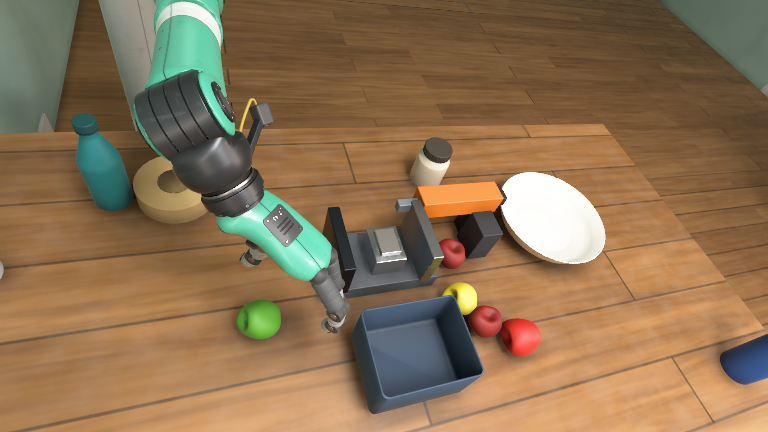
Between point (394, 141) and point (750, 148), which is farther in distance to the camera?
point (750, 148)

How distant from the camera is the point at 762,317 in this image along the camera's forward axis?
2.042 meters

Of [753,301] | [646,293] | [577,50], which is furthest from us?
[577,50]

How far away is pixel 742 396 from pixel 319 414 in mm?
798

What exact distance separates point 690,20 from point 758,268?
3026 mm

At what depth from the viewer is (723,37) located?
3879 mm

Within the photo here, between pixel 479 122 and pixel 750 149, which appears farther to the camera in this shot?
pixel 750 149

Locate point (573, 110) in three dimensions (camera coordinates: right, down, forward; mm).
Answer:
(1213, -676, 2749)

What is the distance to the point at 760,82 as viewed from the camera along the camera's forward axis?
3.647 meters

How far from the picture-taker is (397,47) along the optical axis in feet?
8.859

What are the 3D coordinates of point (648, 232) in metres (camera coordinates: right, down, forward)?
(0.635, 0.040, 1.030)

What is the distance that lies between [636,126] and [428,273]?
106.34 inches

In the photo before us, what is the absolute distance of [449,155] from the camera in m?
0.873

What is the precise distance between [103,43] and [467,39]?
217.0 cm

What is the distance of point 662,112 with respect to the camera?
301.2 cm

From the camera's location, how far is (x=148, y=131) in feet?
1.233

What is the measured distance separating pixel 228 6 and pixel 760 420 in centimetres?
286.7

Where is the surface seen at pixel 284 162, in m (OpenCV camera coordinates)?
(-0.206, -0.111, 0.890)

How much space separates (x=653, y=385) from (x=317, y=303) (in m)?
0.626

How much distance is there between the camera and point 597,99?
9.531 feet

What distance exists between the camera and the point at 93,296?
644 mm

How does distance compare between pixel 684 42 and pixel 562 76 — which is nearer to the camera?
pixel 562 76

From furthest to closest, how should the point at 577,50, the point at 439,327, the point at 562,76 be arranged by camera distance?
the point at 577,50, the point at 562,76, the point at 439,327
